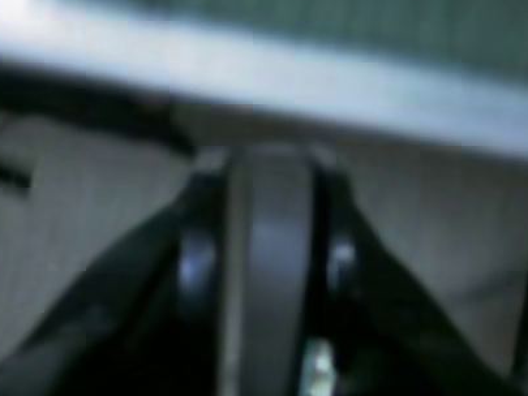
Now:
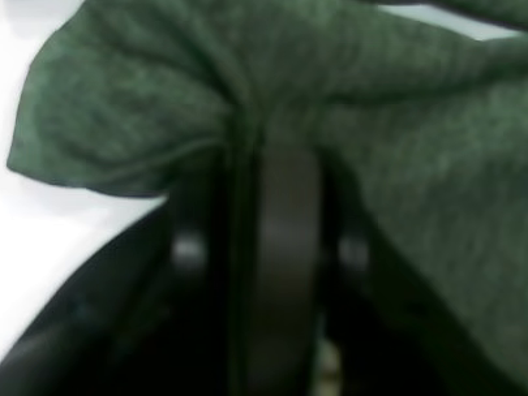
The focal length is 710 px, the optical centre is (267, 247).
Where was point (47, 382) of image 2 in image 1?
on the gripper
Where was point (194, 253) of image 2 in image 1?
on the gripper
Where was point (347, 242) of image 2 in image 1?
on the gripper
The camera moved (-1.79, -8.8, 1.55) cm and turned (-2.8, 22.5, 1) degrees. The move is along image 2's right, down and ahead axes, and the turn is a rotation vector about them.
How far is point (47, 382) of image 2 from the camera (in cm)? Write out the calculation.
In image 1: it moves with the camera, so can't triangulate
Depth by eye ≈ 7.4 cm
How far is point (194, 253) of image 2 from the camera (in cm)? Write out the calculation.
In image 1: it moves with the camera, so can't triangulate
Depth by eye ≈ 9.4 cm
